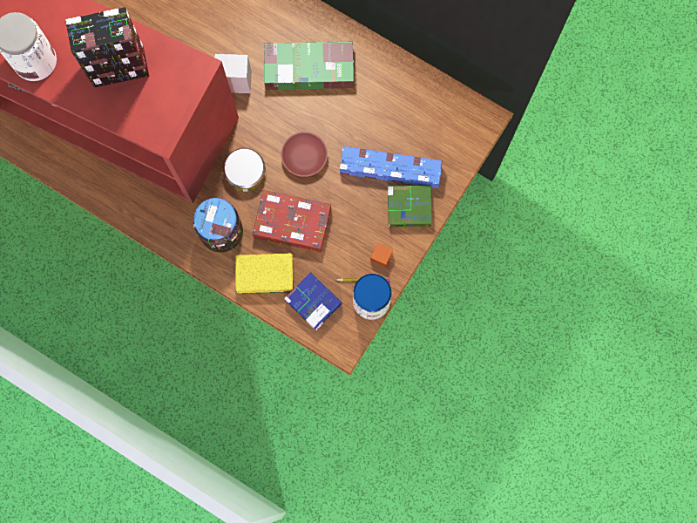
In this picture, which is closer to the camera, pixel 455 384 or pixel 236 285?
pixel 236 285

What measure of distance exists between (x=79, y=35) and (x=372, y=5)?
0.778 meters

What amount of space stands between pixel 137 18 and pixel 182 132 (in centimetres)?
50.0

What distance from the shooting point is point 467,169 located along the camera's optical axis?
2.356 m

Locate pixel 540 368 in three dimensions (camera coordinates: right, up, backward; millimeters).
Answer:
(499, -277, -2983)

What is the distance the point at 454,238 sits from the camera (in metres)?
3.051

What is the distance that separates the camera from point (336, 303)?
2.273 m

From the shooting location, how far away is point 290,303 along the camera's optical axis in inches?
89.50

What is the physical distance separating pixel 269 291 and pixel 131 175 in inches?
14.82

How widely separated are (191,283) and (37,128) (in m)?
0.768

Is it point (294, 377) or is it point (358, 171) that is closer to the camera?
point (358, 171)

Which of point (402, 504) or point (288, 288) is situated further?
point (402, 504)

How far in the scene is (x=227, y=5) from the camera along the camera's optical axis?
2.428m

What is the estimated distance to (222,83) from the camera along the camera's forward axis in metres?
2.139

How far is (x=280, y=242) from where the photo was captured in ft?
7.613

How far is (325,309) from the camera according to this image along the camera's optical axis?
7.451 feet

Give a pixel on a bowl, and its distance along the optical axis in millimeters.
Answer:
(304, 153), 2360 millimeters

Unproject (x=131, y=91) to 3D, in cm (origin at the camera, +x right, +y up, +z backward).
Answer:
(-38.7, 30.3, -205.5)
